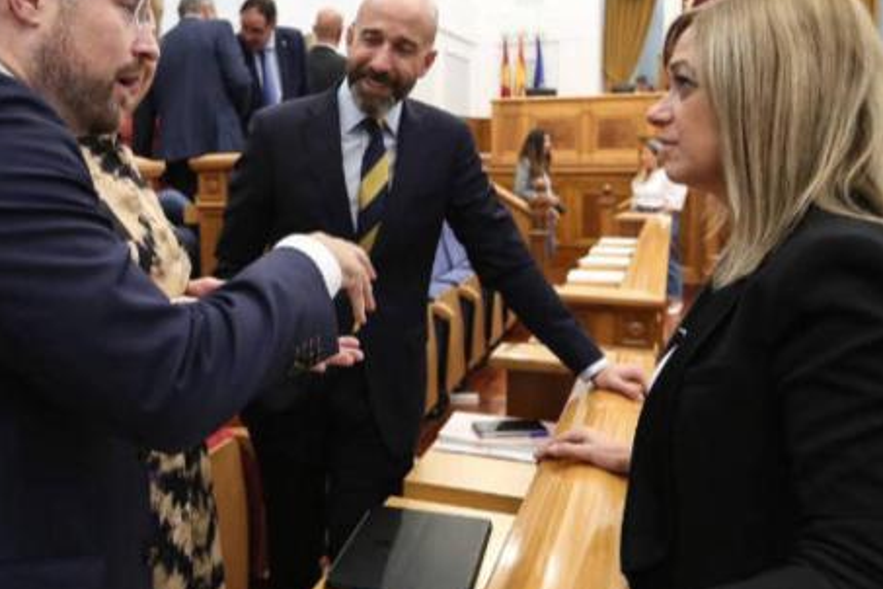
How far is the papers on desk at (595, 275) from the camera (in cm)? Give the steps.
Edge pixels: (566, 275), (624, 278)
Real size: about 19.8 cm
Apparent size = sqrt((624 - 566)^2 + (278 - 275)^2) = 58 px
Focal length: about 900 px
Distance from the camera = focal length * real size / apparent size = 900 * 19.8 / 58 = 307.2 cm
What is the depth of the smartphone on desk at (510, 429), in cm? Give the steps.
Edge pixels: (471, 428), (548, 428)
Real size: about 15.0 cm
Apparent size = 548 - 471 = 77 px
Distance from the camera = focal length * real size / apparent size = 900 * 15.0 / 77 = 175.3 cm
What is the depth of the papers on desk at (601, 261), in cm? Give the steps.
Edge pixels: (578, 261), (630, 262)
Real size: about 21.2 cm
Apparent size = sqrt((630 - 578)^2 + (262 - 261)^2) = 52 px
Distance from the camera = focal length * real size / apparent size = 900 * 21.2 / 52 = 366.9 cm
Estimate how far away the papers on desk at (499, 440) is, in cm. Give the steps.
Edge pixels: (441, 430), (545, 443)
Real size: about 19.8 cm
Apparent size = sqrt((545 - 441)^2 + (443 - 430)^2) = 105 px
Distance from the camera = focal length * real size / apparent size = 900 * 19.8 / 105 = 169.7 cm
